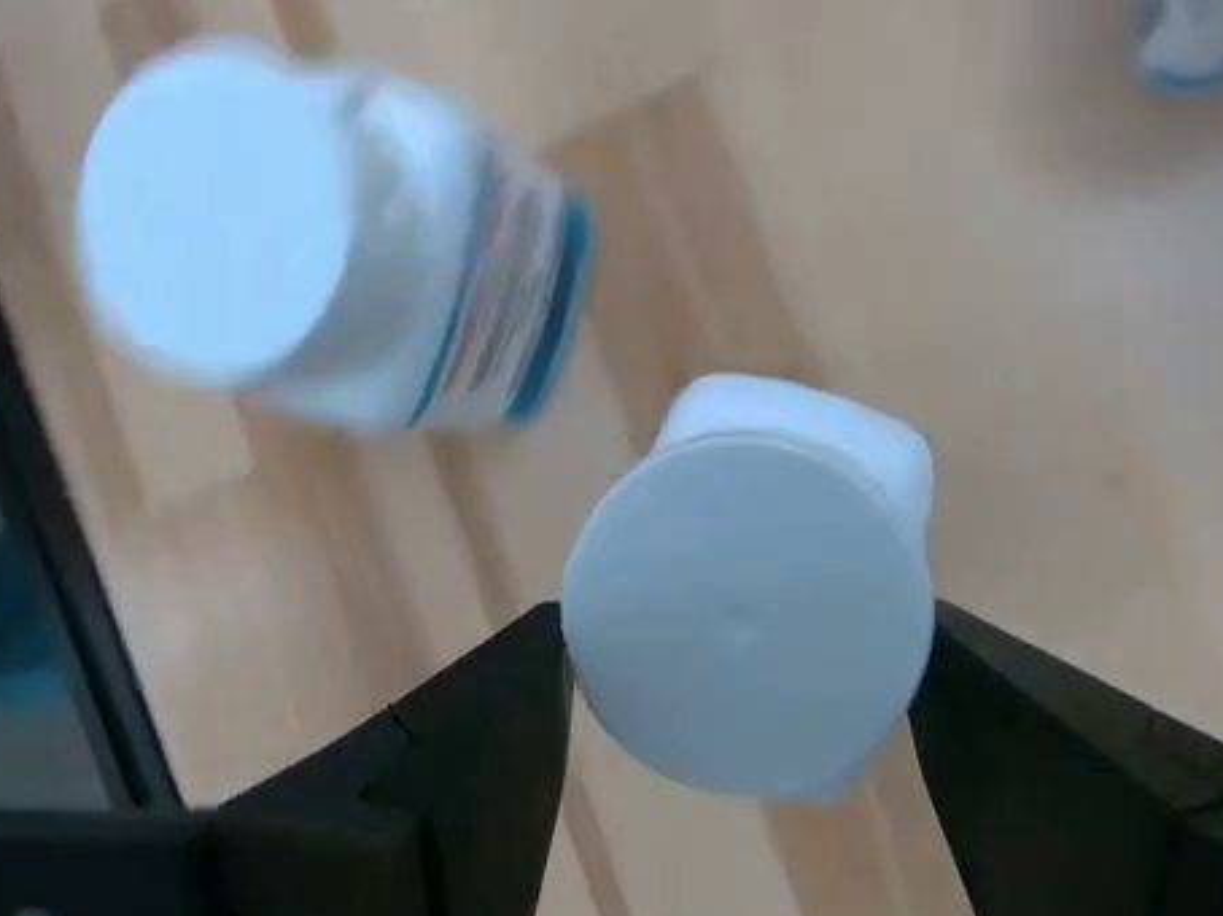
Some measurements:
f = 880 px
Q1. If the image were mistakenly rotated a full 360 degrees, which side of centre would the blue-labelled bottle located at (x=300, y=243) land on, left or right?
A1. Left.

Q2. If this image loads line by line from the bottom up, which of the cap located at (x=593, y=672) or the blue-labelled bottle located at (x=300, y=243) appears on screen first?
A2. The cap.

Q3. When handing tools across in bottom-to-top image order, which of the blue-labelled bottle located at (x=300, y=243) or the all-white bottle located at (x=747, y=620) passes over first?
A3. The all-white bottle.

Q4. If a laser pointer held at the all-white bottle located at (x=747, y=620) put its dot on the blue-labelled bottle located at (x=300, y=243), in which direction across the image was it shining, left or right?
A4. Left.

